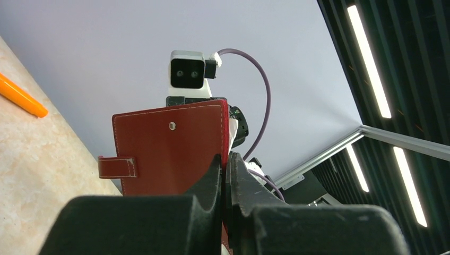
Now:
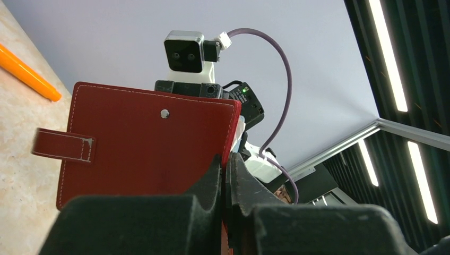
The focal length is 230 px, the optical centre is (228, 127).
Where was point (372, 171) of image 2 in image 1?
[361, 177]
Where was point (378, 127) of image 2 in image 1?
[361, 134]
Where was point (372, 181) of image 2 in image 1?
[362, 187]
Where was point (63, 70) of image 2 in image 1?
[50, 86]
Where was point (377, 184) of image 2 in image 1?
[367, 190]
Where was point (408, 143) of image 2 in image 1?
[394, 148]
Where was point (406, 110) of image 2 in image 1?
[389, 116]
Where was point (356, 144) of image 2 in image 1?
[344, 150]
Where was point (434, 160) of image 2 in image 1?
[419, 165]
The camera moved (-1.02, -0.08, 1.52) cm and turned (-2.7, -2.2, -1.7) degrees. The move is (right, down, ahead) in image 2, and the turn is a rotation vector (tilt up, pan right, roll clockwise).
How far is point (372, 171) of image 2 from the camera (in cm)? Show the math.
Match in image 1: (361, 177)
Lens distortion: small
With the camera's turn undone = (361, 177) rotated by (2.7, 2.2, 1.7) degrees = (370, 171)
Parallax in x = 370 - 372 = -2 px, too small to triangulate
Depth by eye: about 354.0 cm
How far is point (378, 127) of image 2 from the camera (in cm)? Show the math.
Match in image 1: (361, 134)
Lens distortion: small
With the camera's turn undone = (361, 134) rotated by (2.7, 2.2, 1.7) degrees = (373, 127)
Parallax in x = 373 - 378 = -5 px, too small to triangulate
Depth by eye: about 92.2 cm
